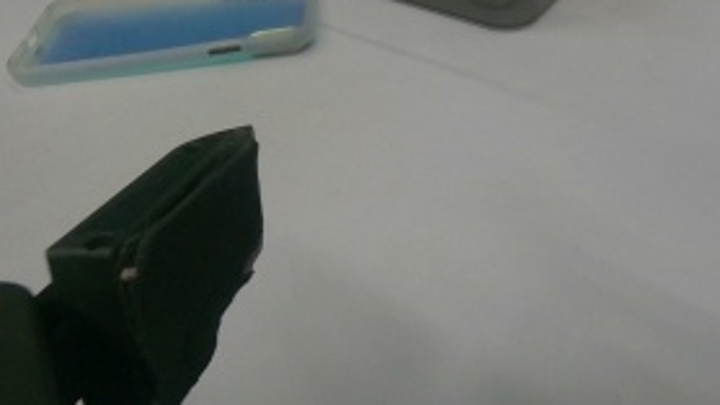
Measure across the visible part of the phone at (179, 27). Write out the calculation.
Physical size ≈ 15.4 cm
Edges: (19, 44), (317, 14)
Size in pixels = √((317 - 19)² + (44 - 14)²) = 300 px
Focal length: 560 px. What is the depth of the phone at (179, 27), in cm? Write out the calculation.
Depth = focal length · physical size / size in pixels = 560 · 15.4 / 300 = 28.7 cm
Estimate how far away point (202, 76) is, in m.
0.276
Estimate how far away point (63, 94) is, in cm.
26.8
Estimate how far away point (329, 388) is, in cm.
15.9
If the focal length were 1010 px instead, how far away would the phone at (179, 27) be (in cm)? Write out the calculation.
Depth = focal length · physical size / size in pixels = 1010 · 15.4 / 300 = 51.8 cm
